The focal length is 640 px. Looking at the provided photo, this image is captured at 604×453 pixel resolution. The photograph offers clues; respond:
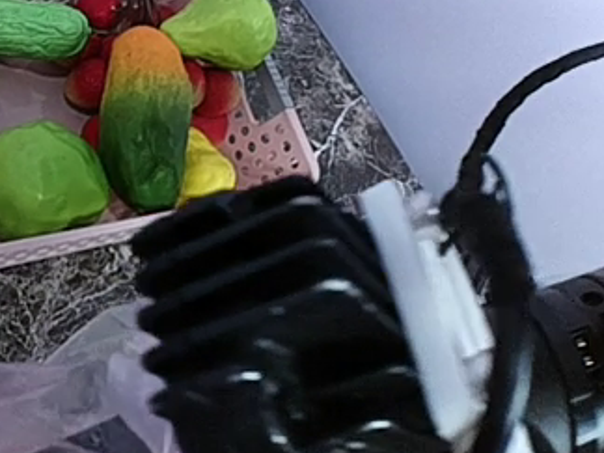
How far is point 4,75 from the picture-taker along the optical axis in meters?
0.41

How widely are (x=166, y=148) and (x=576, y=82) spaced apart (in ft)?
1.77

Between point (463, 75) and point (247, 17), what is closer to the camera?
point (247, 17)

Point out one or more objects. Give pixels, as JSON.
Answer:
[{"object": "zipper", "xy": [137, 381]}]

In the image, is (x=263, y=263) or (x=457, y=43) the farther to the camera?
(x=457, y=43)

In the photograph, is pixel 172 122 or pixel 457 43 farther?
pixel 457 43

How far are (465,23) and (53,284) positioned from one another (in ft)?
1.88

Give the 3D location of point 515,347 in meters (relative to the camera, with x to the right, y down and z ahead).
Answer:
(0.027, 0.015, 0.076)

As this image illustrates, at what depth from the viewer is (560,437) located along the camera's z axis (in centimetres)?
14.0

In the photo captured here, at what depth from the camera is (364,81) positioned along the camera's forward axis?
0.83 m

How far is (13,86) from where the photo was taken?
0.41m

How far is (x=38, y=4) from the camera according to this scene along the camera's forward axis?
38.3cm

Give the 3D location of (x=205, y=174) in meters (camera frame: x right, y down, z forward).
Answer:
(-0.062, -0.034, 0.412)

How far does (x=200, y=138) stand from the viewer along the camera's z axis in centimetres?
44.3

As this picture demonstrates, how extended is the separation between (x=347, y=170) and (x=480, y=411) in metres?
0.61

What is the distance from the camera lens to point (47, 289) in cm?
38.2

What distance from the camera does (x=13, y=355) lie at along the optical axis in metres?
0.35

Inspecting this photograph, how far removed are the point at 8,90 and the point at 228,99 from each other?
6.52 inches
